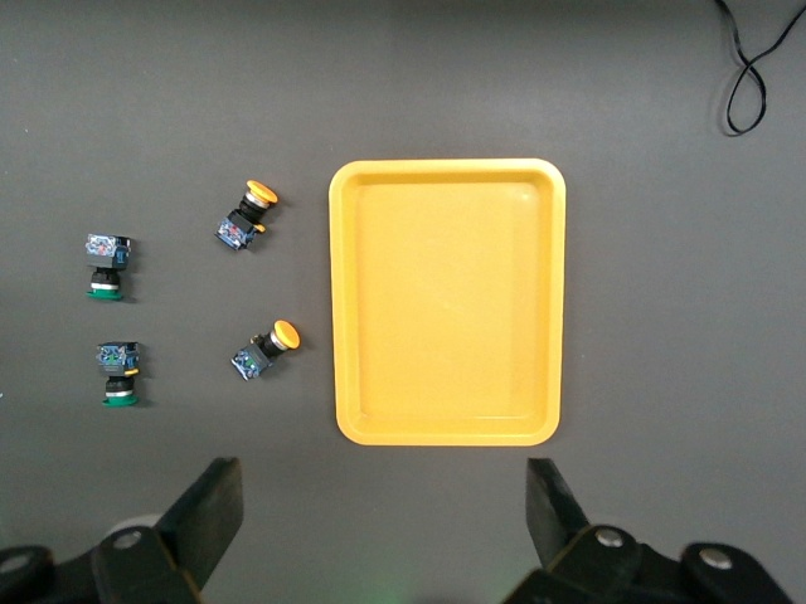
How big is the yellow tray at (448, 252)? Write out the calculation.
Physical size ~ 33.3 cm
Opposite edges: (447, 160), (447, 444)
Apparent size = 444 - 160 = 284 px
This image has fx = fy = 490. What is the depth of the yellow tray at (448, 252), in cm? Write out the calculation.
Distance from the camera = focal length * physical size / apparent size = 490 * 33.3 / 284 = 57.5 cm
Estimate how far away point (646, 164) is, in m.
0.558
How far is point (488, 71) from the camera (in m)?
0.553
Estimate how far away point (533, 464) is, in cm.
13.9
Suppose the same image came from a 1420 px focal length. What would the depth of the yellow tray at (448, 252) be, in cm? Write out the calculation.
Distance from the camera = focal length * physical size / apparent size = 1420 * 33.3 / 284 = 166.5 cm
